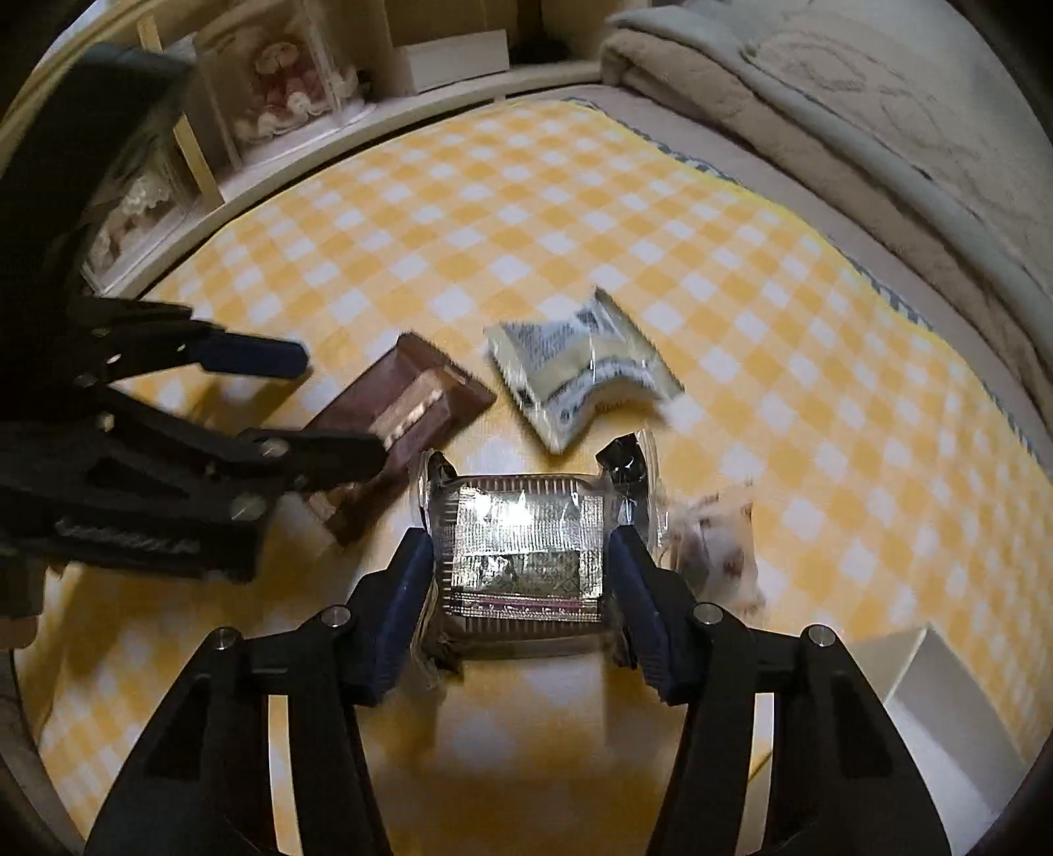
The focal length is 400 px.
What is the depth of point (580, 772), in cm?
9.4
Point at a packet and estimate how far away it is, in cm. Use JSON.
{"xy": [583, 363], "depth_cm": 14.1}
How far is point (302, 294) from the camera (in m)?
0.19
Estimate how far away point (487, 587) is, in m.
0.11
